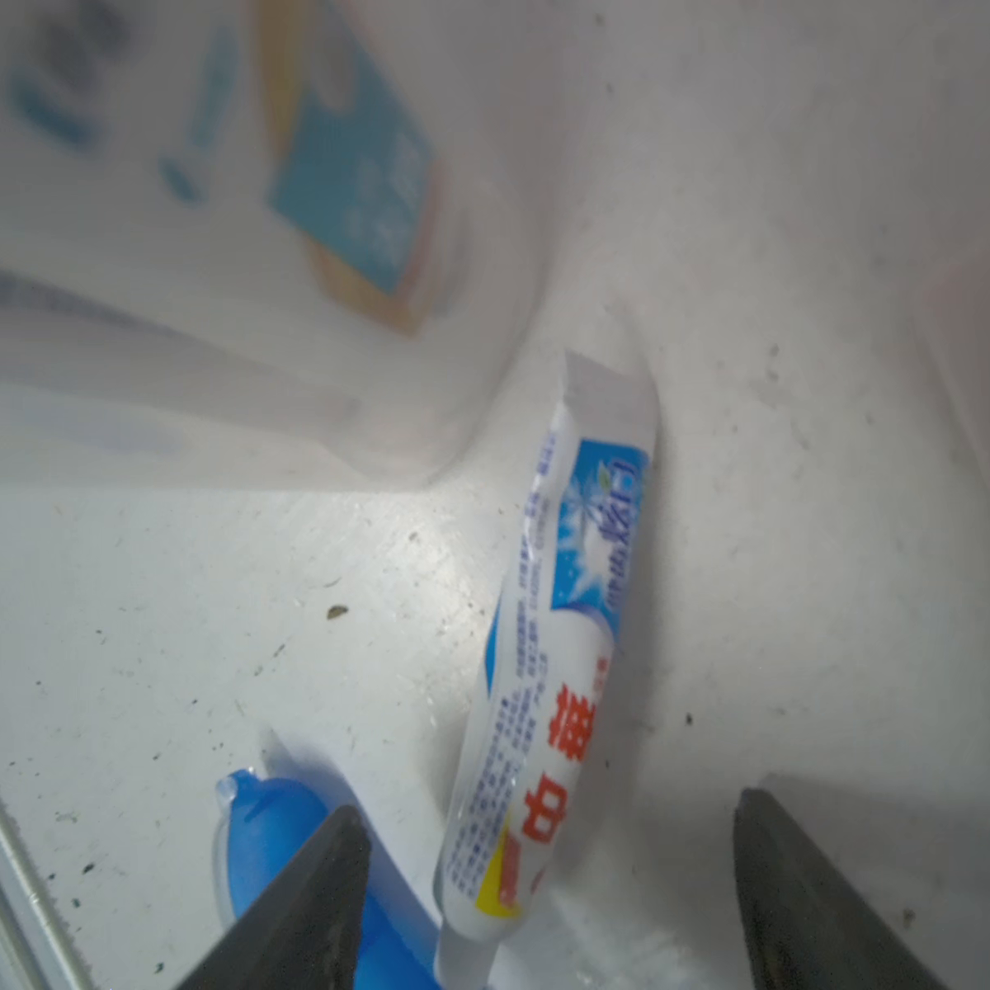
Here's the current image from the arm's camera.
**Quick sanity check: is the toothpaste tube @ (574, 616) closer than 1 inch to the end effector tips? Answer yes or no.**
No.

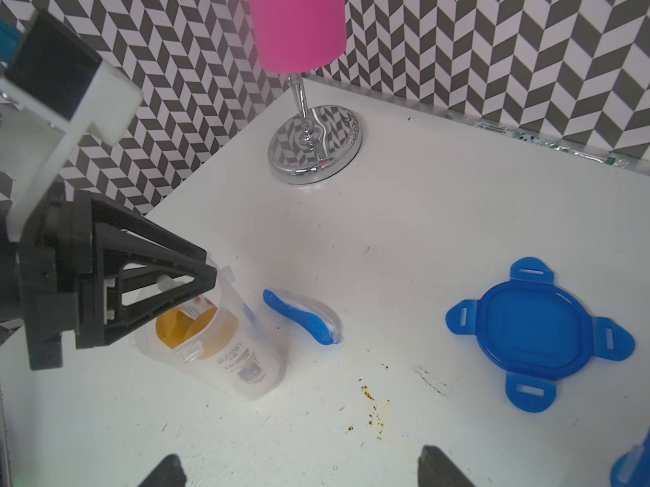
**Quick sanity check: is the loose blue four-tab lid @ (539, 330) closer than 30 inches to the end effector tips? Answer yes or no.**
Yes.

